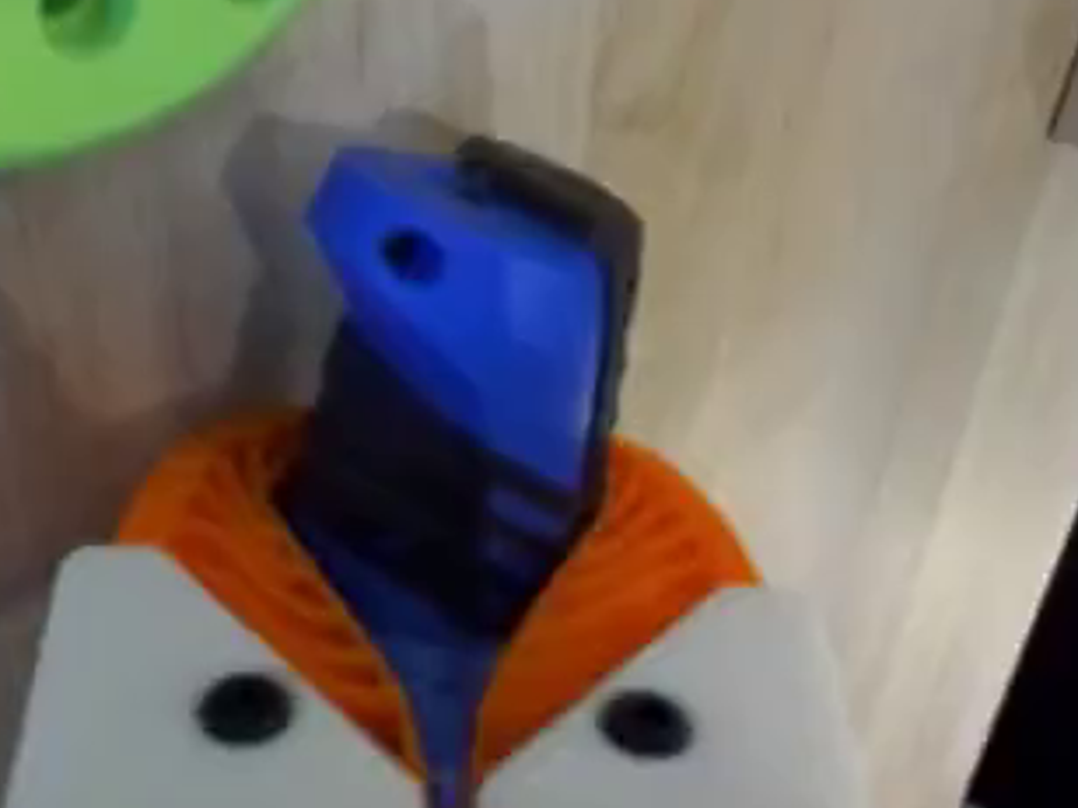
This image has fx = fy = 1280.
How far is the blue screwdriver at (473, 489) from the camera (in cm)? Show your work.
True span ~ 4.4 cm
Endpoints: (288, 463), (596, 507)
Span in pixels = sqrt((596 - 288)**2 + (507 - 463)**2) = 311 px
Depth = focal length * true span / span in pixels = 1280 * 4.4 / 311 = 18.1 cm
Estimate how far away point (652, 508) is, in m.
0.173
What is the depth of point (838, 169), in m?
0.277
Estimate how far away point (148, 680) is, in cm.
13.2
